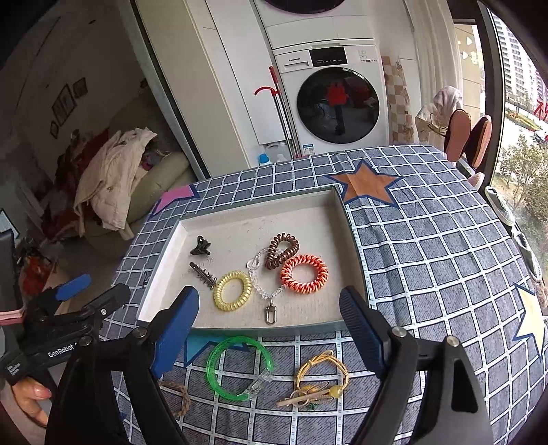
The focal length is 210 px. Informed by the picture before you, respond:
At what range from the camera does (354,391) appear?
0.479ft

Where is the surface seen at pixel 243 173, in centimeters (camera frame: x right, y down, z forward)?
(-6.1, -15.0, 50.3)

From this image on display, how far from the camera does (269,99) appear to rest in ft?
3.59

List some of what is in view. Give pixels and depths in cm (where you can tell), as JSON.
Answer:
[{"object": "gold cord bracelet", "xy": [320, 380]}, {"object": "green bangle", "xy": [236, 368]}, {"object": "spiked silver clip", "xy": [203, 275], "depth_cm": 29.1}, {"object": "shallow white tray", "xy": [161, 270], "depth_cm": 30.9}, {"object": "clear bead chain", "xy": [265, 291]}]

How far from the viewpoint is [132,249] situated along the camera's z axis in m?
0.43

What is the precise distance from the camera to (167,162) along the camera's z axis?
3.432ft

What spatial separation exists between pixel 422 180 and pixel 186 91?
3.490ft

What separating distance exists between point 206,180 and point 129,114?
4.635 ft

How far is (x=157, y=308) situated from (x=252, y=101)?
1.25 metres

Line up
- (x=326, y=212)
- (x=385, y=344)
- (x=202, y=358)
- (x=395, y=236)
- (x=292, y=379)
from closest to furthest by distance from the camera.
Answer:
(x=385, y=344) < (x=292, y=379) < (x=202, y=358) < (x=395, y=236) < (x=326, y=212)

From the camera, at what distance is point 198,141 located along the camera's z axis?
1.04 m

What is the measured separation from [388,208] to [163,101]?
3.852 ft

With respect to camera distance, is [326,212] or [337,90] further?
[337,90]

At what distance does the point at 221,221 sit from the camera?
0.37 metres

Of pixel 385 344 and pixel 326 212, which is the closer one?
pixel 385 344

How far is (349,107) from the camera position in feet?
3.28

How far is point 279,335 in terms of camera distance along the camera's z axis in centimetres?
20.1

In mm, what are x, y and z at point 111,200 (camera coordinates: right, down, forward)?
(-829, -177, 883)
